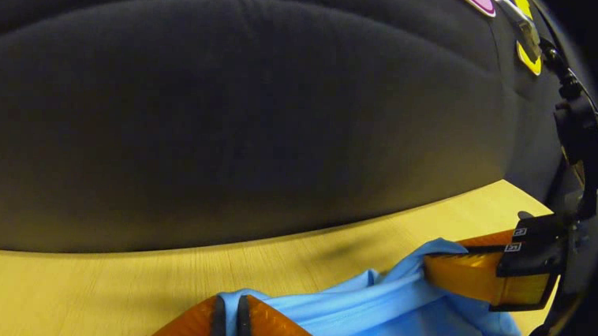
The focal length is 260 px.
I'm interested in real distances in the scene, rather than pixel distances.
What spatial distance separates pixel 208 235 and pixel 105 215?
0.10m

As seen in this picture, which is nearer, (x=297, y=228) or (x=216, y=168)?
(x=216, y=168)

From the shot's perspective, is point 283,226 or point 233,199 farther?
point 283,226

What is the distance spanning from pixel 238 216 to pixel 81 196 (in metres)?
0.13

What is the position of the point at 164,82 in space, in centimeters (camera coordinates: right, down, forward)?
(-6.7, -5.3, 11.2)

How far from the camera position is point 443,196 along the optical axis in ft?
1.07

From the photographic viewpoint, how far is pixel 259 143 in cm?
16.2

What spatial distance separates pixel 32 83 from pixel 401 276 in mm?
301

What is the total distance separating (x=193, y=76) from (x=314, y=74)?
69mm

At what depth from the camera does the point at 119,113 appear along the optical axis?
0.367 ft

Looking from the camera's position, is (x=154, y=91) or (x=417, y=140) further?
(x=417, y=140)

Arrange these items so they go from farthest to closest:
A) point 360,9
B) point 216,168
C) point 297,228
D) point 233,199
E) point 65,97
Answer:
1. point 297,228
2. point 233,199
3. point 216,168
4. point 360,9
5. point 65,97

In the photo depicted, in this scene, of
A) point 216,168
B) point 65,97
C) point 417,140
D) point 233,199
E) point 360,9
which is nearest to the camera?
point 65,97

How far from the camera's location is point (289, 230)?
252 mm

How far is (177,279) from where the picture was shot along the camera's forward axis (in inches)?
7.93

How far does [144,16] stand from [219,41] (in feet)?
0.14

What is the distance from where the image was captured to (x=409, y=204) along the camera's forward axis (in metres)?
0.30

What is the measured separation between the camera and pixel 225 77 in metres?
0.12

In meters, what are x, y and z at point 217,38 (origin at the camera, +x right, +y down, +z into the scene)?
(-0.036, -0.076, 0.108)

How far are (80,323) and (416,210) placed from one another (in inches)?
17.48

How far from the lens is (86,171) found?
0.12 meters

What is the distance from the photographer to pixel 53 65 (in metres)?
0.07

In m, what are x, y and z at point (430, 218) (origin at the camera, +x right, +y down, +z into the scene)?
(0.202, 0.077, 0.336)
